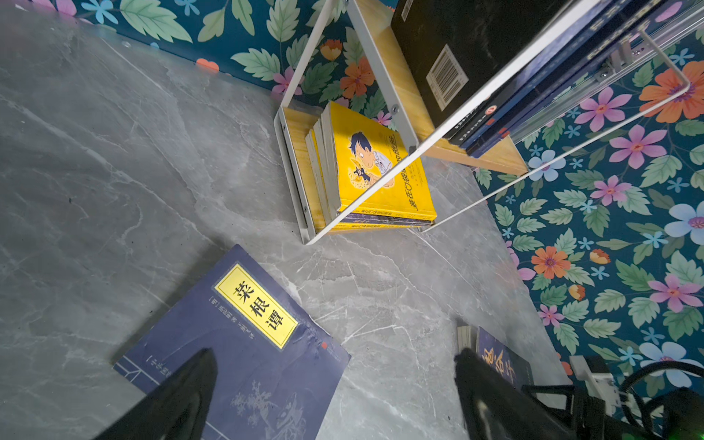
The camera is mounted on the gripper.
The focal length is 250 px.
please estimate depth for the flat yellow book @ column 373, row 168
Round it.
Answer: around 37 centimetres
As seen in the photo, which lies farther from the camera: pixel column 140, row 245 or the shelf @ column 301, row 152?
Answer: the shelf @ column 301, row 152
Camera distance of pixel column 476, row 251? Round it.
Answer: around 63 centimetres
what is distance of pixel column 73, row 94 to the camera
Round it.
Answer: around 26 centimetres
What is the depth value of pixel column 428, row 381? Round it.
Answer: around 37 centimetres
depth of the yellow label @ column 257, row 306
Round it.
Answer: around 26 centimetres
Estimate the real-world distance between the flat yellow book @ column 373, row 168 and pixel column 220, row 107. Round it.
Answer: around 24 centimetres
